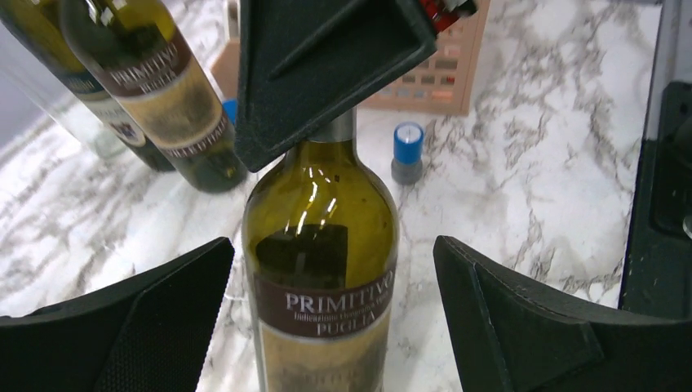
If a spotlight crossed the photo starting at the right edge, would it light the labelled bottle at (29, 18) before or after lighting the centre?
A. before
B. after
B
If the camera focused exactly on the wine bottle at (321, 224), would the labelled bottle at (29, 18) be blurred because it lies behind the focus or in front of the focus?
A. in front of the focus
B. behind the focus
B
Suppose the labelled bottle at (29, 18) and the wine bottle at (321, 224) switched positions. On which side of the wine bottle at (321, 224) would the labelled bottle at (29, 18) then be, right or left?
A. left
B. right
B
